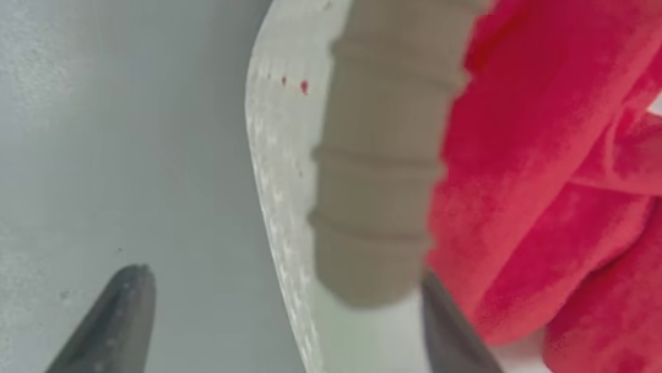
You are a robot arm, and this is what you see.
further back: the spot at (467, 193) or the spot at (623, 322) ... the spot at (623, 322)
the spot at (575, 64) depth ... 6.1 inches
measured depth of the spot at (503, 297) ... 7.3 inches
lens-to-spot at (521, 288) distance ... 7.3 inches
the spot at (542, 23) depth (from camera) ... 6.3 inches
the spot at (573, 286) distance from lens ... 7.4 inches
